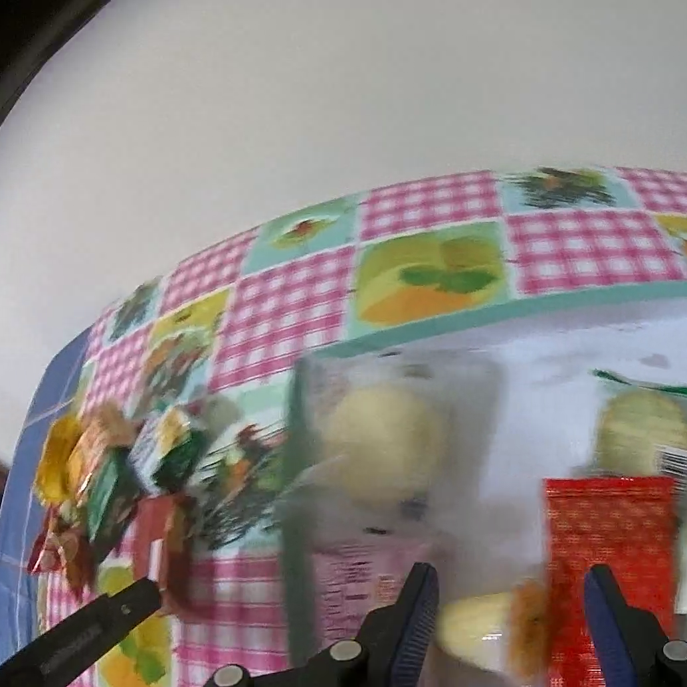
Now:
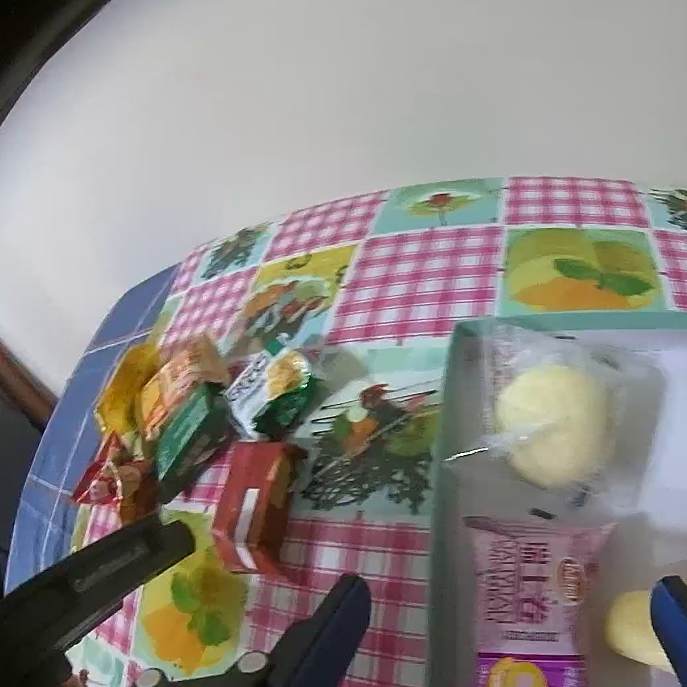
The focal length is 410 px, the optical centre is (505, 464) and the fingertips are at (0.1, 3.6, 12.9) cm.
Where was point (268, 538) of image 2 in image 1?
[172, 582]
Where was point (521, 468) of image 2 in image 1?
[346, 492]
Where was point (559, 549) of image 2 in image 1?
[381, 565]
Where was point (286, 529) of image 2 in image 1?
[191, 571]
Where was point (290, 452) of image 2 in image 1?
[181, 501]
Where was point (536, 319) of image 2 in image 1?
[375, 338]
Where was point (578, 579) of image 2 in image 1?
[393, 594]
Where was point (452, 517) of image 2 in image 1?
[301, 544]
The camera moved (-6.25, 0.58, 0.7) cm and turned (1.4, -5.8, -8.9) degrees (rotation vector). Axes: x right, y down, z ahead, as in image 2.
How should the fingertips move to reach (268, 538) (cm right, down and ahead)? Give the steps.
Match in image 1: (172, 582)
Lens distortion: too large to triangulate
Depth ~ 19.0 cm
Right of the camera ~ -12.7 cm
Down from the camera ~ 3.9 cm
From the fingertips = (right, down, depth) - fingertips = (-12.7, 3.9, 19.0) - (0.1, 3.6, 12.9) = (-12.8, 0.3, 6.1) cm
Between the fingers? no
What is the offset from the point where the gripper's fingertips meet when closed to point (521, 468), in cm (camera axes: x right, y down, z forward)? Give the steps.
Match in image 1: (346, 492)
Lens distortion: small
With the camera's turn undone = (346, 492) rotated by (-1.4, 5.8, 8.9) degrees = (389, 480)
Shift in x = 389 - 521 = -132 px
Pixels from centre = 389 - 505 = -116 px
Depth = (focal length * move right - pixels from centre * move ahead) / shift = (410 * (-6.25) - (-116) * 0.7) / (-132) = (-2562.5 - (-81.2)) / (-132) = -2481.3 / (-132) = 18.8 cm
Right of the camera = (x - centre x) * depth / focal length = (521 - 505) * 18.8 / 410 = 0.7 cm
Down from the camera = (y - centre y) * depth / focal length = (468 - 464) * 18.8 / 410 = 0.2 cm
From the fingertips = (right, down, depth) - fingertips = (0.7, 0.2, 18.8) - (0.1, 3.6, 12.9) = (0.6, -3.4, 5.9) cm
Between the fingers? no
